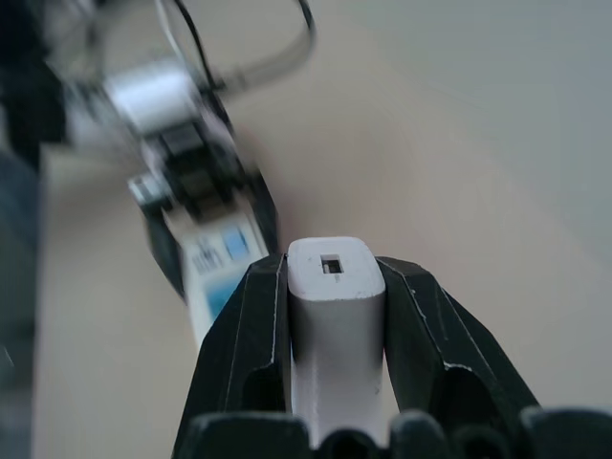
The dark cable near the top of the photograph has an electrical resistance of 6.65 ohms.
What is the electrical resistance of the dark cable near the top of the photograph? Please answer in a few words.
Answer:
6.65 ohms
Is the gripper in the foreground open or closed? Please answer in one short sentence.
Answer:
The gripper is closed around a white object.
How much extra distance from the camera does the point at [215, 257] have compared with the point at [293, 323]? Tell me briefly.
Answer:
It's 0.159 meters farther away.
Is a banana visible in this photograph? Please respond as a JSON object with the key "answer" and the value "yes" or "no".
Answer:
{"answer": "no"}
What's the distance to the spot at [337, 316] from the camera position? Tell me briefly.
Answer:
Estimated at 0.080 meters.
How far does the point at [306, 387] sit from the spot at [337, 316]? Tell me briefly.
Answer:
About 0.023 meters, straight-line.
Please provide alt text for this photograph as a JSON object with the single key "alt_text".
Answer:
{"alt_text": "Black gripper fingers holding a white, rounded object with a small dark opening in its end, above a beige surface with blurred equipment and cables in the background."}
